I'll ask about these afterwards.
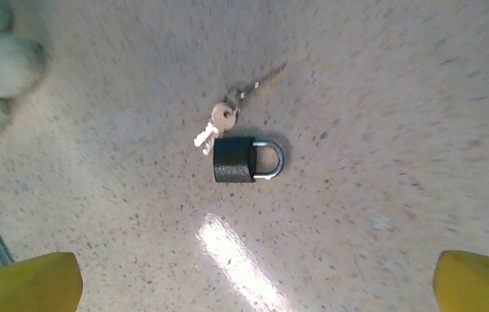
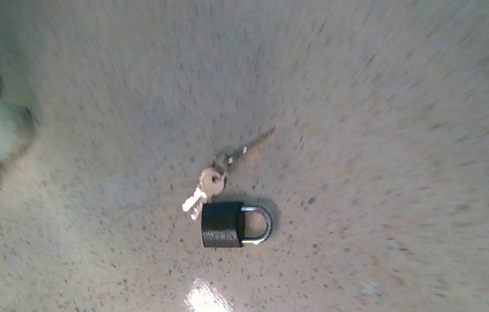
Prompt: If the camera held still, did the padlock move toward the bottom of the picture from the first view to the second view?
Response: Yes.

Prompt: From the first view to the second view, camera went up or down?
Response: Up.

